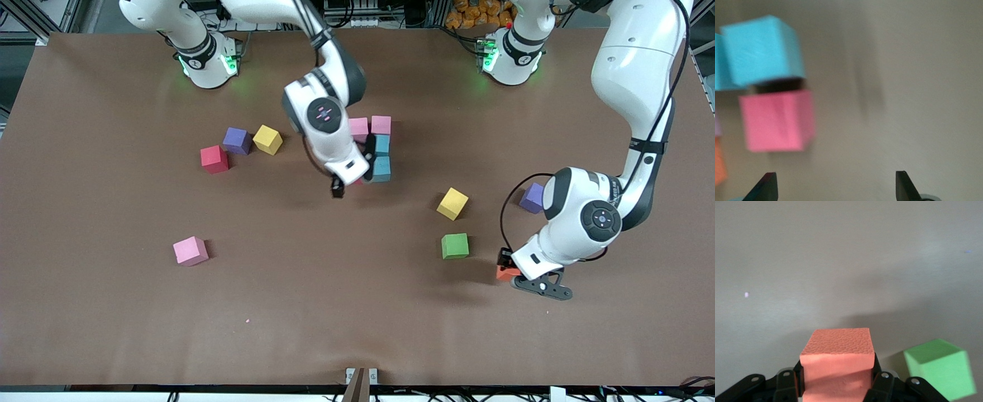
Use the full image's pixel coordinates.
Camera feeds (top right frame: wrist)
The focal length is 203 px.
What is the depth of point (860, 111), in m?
0.267
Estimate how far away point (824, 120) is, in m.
0.271
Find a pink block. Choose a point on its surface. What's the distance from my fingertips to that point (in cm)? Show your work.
Where the fingertips would meet: at (836, 173), depth: about 16.4 cm
Pink block: at (776, 121), depth: about 21.4 cm
Ahead = object depth - fingertip depth = 21.4 - 16.4 = 5.0 cm
Right of the fingertips: about -6.7 cm
Down from the fingertips: about -3.8 cm
Distance = sqrt(ahead^2 + right^2 + down^2) = sqrt(5.0^2 + (-6.7)^2 + (-3.8)^2) = 9.2 cm
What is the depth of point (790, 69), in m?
0.231
